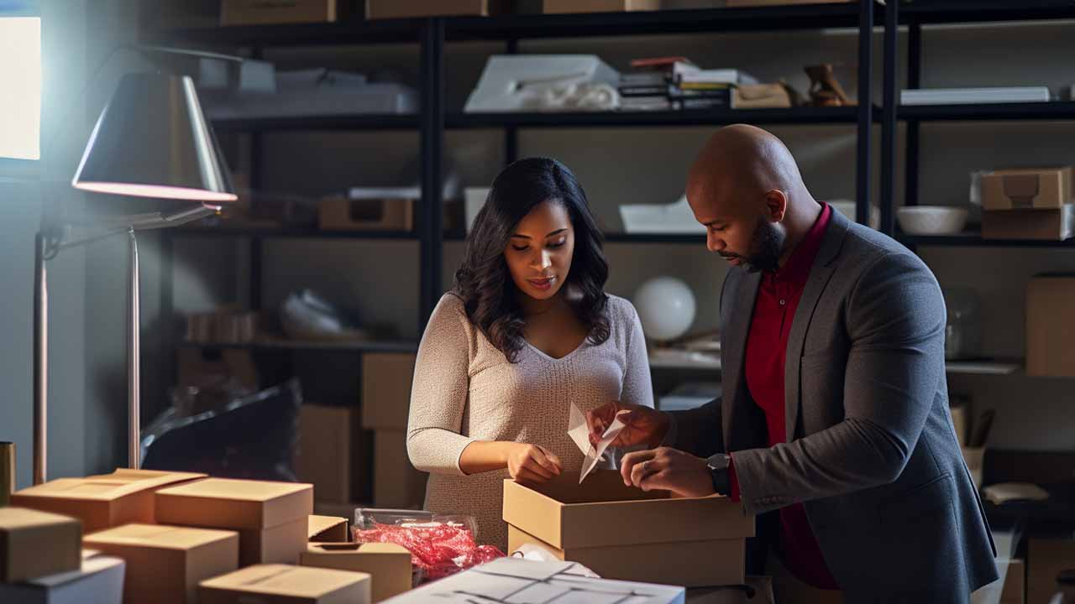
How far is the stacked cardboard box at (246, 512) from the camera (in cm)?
138.2
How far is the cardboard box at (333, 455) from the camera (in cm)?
378.5
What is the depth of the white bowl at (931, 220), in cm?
330.1
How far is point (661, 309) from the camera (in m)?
3.60
